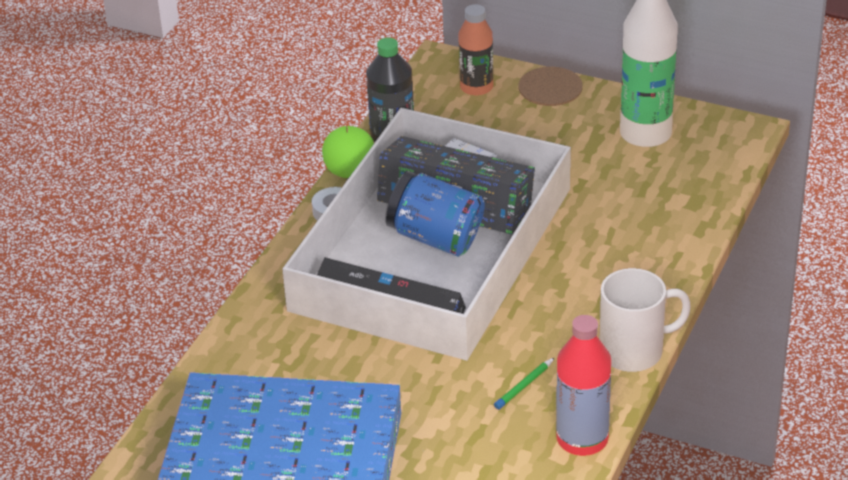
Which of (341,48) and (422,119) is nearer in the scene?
(422,119)

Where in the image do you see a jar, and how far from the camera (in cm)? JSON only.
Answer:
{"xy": [435, 213], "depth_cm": 265.0}

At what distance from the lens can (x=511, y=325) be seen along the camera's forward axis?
2638mm

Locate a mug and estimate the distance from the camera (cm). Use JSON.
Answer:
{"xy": [636, 318], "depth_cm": 250.4}

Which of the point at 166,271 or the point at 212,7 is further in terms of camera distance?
the point at 212,7

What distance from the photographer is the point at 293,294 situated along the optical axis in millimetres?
2648

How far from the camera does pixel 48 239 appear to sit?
161.63 inches

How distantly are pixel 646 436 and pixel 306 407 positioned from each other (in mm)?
1289

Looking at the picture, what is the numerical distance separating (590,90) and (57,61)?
191.4 cm

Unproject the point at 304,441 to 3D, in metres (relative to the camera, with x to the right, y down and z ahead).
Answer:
(-0.144, 0.243, 2.416)

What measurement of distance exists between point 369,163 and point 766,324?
878 millimetres

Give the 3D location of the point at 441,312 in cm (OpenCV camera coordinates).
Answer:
(2.2, 9.2, 255.4)

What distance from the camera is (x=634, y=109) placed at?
2887 millimetres

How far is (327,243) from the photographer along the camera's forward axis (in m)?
2.739

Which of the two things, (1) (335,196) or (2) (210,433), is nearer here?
(2) (210,433)

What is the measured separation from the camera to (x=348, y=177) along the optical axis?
2.869 m

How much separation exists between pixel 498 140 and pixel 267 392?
575mm

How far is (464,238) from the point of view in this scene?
265.1 cm

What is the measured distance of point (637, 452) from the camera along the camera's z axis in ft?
11.775
